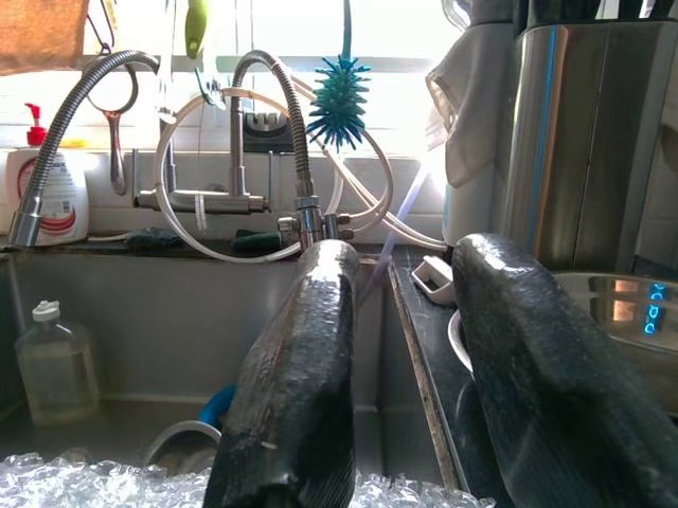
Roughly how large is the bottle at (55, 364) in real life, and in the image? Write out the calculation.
Real size ≈ 16.1 cm
Edge pixels: (43, 300), (67, 421)
Size in pixels = √((67 - 43)² + (421 - 300)²) = 123 px
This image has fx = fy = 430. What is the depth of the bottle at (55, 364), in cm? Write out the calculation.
Distance = focal length × real size / size in pixels = 430 × 16.1 / 123 = 56.3 cm
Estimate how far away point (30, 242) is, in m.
0.410
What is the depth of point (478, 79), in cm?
41.3
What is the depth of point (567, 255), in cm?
34.4
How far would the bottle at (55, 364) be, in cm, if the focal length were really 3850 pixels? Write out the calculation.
Distance = focal length × real size / size in pixels = 3850 × 16.1 / 123 = 503.9 cm
